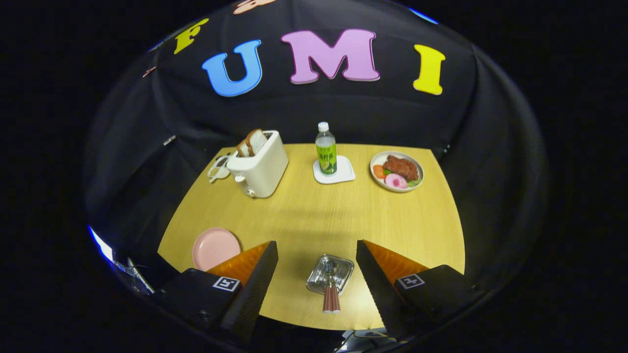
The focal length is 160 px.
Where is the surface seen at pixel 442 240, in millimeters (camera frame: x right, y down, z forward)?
(356, 191, 328)

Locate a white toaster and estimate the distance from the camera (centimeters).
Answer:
(260,169), 46.6 centimeters

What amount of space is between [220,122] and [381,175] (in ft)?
2.939

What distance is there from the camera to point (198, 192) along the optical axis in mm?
630

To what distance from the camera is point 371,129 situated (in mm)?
659

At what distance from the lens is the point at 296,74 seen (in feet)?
1.608

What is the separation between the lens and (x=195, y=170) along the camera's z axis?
0.966 m

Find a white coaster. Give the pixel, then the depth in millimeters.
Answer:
[334, 173], 572 millimeters

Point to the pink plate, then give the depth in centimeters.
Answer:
[215,247], 40.8 centimeters

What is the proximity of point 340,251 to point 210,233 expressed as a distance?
0.426 meters

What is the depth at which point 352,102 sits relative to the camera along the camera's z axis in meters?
0.567

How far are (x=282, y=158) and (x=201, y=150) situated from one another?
2.662 ft

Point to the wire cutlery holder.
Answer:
[329, 273]

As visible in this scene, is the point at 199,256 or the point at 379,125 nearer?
the point at 199,256

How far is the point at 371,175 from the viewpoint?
0.566m

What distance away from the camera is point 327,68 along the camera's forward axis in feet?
1.492

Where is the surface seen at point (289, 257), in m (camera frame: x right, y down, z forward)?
(-0.076, 0.228, 0.380)

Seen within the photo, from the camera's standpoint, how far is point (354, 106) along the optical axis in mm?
579

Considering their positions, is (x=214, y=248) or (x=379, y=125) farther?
(x=379, y=125)

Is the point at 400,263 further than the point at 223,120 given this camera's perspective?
No

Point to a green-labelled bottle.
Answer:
(326, 150)

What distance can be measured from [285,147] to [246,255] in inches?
29.40

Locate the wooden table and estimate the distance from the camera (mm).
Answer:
[319,216], 469 mm
